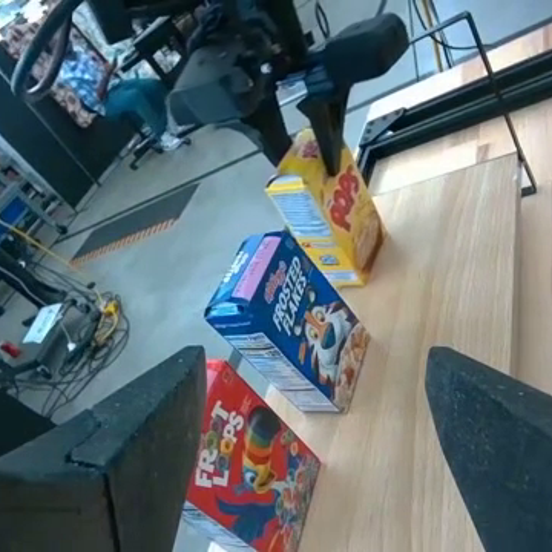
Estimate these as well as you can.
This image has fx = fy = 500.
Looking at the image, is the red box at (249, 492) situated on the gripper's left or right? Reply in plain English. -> In this image, the red box at (249, 492) sits on the gripper's left.
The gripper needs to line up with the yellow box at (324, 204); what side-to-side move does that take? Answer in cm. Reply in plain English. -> The side-to-side move that centers the gripper on the yellow box at (324, 204) is 3.0 cm right.
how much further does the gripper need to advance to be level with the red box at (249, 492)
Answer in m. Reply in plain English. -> Along the tool axis, the red box at (249, 492) sits beyond the tool tip by 0.125 m.
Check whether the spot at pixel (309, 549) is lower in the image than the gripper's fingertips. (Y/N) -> Y.
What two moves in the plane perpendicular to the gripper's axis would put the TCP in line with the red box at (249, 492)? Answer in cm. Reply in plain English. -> The alignment correction needed for the red box at (249, 492) in the tool frame is 2.4 cm left and 15.2 cm down.
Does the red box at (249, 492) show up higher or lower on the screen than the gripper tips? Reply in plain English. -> In the photo, the red box at (249, 492) appears lower than the gripper tips.
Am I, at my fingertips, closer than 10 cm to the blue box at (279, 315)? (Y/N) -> N
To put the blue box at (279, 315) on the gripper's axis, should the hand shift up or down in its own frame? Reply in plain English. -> To aim directly at the blue box at (279, 315), the end effector must shift, in its own frame, down.
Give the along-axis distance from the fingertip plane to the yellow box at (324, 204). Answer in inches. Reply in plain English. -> In the pointing direction, the distance still to close between the jaws and the yellow box at (324, 204) is 11.7 in.
